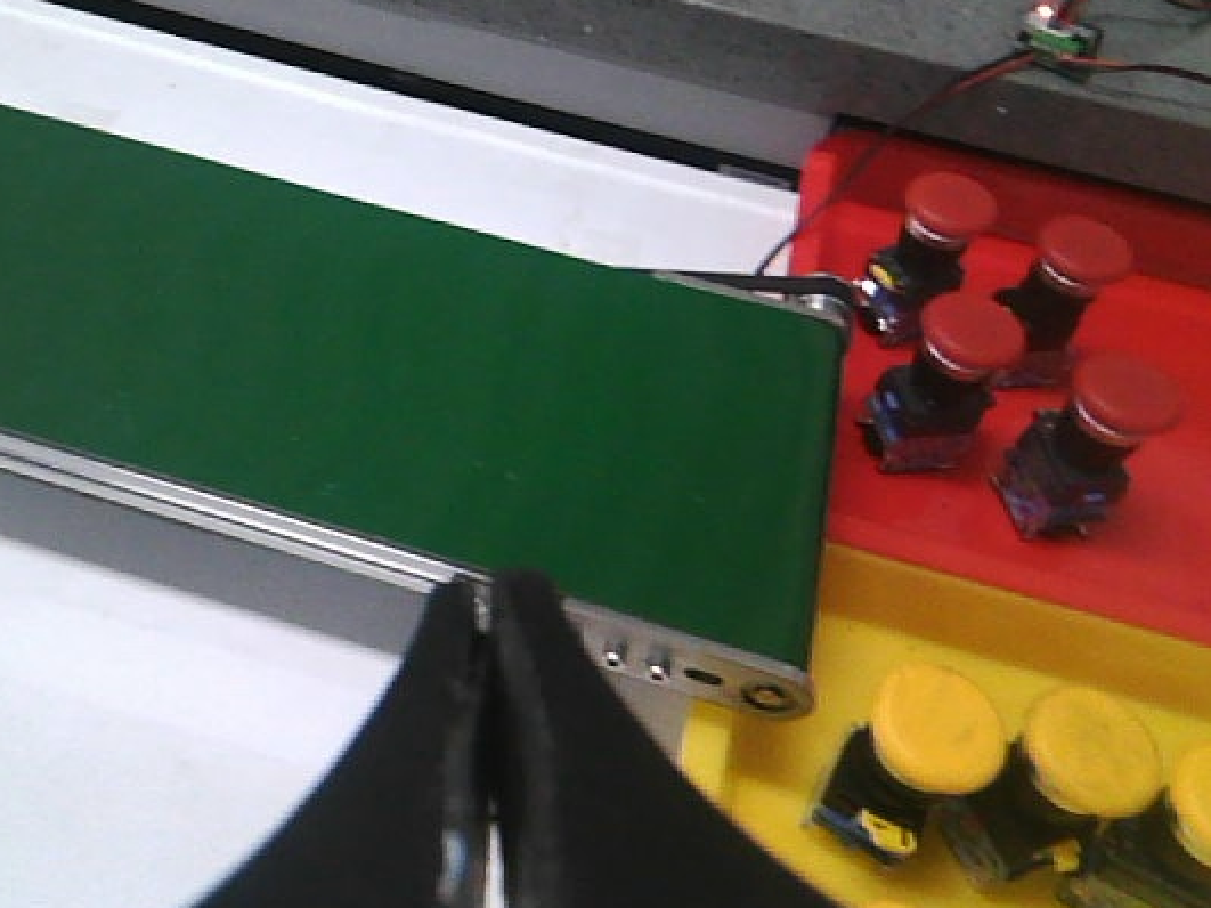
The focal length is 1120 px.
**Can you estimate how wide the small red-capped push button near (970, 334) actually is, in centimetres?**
3.6 centimetres

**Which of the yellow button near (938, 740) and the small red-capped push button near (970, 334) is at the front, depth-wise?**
the yellow button

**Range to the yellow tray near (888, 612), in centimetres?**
41.9 centimetres

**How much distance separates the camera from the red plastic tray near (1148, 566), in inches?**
17.7 inches

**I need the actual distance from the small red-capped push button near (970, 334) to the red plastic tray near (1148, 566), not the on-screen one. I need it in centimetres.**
12.7 centimetres

